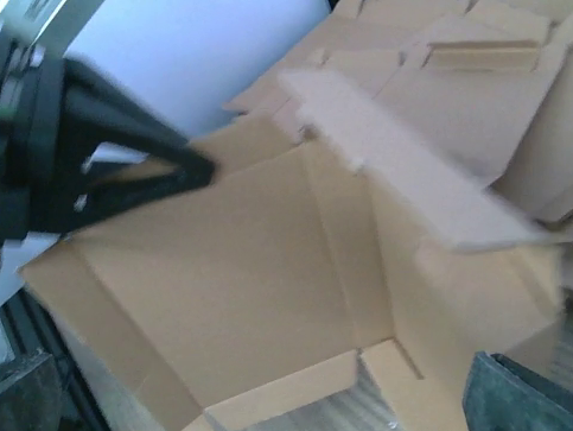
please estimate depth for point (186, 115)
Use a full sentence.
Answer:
The depth of point (186, 115) is 0.768 m.
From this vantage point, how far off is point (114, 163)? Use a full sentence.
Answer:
In camera coordinates, point (114, 163) has a depth of 0.224 m.
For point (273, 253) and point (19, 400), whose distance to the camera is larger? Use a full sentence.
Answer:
Of point (273, 253) and point (19, 400), the one farther from the camera is point (273, 253).
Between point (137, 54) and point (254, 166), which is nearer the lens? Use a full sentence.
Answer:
Of point (254, 166) and point (137, 54), the shallower in depth is point (254, 166).
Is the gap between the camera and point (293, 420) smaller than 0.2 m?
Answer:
no
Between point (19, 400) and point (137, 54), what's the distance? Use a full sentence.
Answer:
Measured in 3D, the distance from point (19, 400) to point (137, 54) is 0.675 m.
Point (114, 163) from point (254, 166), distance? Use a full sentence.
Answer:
In the real scene, point (114, 163) and point (254, 166) are separated by 0.070 m, point to point.
